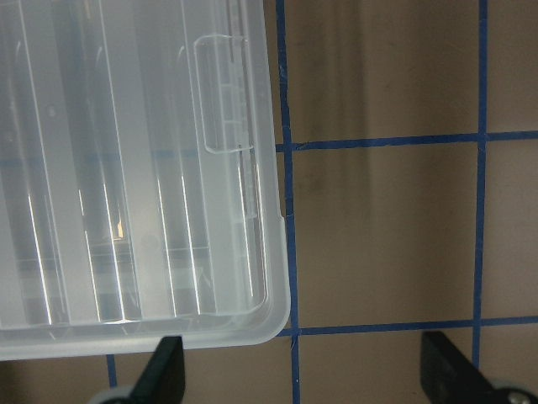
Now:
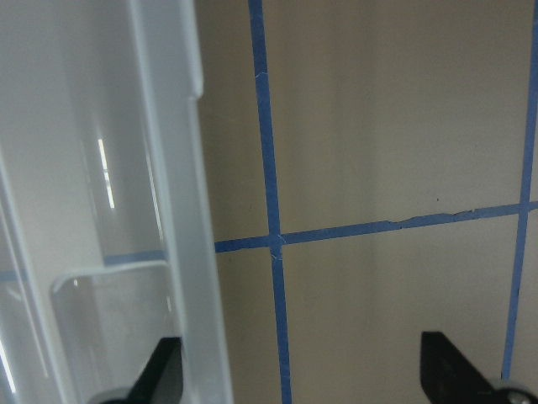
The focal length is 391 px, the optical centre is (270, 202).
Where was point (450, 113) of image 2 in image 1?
out of view
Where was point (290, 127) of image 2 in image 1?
[499, 56]
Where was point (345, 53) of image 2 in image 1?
out of view
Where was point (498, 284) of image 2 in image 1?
out of view
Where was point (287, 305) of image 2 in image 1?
[486, 189]
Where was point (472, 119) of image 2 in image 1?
out of view
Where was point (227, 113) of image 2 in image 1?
[459, 45]
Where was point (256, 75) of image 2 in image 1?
[480, 20]
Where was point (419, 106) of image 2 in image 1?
out of view
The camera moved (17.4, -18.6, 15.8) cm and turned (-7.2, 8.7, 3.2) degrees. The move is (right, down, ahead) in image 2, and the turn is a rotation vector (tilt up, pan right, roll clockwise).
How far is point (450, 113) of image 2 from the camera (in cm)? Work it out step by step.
In image 1: out of view, so can't triangulate
Estimated depth ≈ 33.2 cm
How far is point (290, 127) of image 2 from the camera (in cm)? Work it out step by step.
In image 1: (499, 56)
Lens distortion: small
Corrected for the turn = (499, 56) rotated by (7.2, -8.7, -3.2) degrees = (426, -1)
Shift in x = 426 - 290 = 136 px
Pixels from centre = 426 - 270 = 156 px
Depth = (focal length × move right - pixels from centre × move ahead) / shift = (391 × 17.4 - 156 × 15.8) / 136 = (6803.4 - 2464.8) / 136 = 4338.6 / 136 = 31.9 cm
